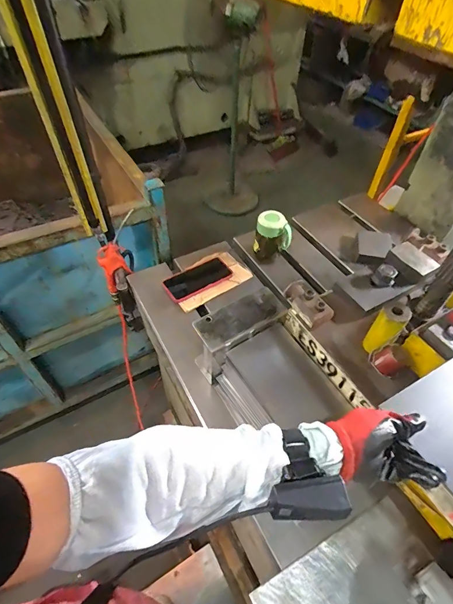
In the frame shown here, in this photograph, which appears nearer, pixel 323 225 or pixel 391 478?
pixel 391 478

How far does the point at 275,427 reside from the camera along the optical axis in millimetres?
375

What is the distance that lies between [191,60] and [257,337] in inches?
86.01

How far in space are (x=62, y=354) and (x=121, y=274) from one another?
63.3 centimetres

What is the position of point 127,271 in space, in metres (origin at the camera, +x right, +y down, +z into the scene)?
(-0.258, -0.079, 0.892)

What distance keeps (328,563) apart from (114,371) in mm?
1291

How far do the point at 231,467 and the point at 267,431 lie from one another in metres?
0.057

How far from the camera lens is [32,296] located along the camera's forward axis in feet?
3.622

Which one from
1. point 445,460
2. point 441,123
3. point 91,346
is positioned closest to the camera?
point 445,460

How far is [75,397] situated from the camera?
1.541 metres

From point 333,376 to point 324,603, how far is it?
0.312m

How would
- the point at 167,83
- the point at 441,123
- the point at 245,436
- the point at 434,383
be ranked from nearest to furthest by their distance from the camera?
the point at 245,436 < the point at 434,383 < the point at 441,123 < the point at 167,83

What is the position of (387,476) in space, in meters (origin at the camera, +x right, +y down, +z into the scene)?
(0.186, 0.200, 0.398)

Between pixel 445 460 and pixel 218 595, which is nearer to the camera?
pixel 445 460

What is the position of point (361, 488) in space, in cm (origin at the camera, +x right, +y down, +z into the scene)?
(21.8, 30.2, 55.9)

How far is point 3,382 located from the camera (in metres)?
1.329

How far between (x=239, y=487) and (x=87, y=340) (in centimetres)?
114.9

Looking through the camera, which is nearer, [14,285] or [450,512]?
[450,512]

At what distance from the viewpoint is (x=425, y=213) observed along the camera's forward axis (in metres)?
0.999

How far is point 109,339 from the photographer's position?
1413 mm

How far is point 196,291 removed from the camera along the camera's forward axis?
2.681 ft

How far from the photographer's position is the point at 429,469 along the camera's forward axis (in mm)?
387

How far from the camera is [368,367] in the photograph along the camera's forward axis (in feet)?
1.977
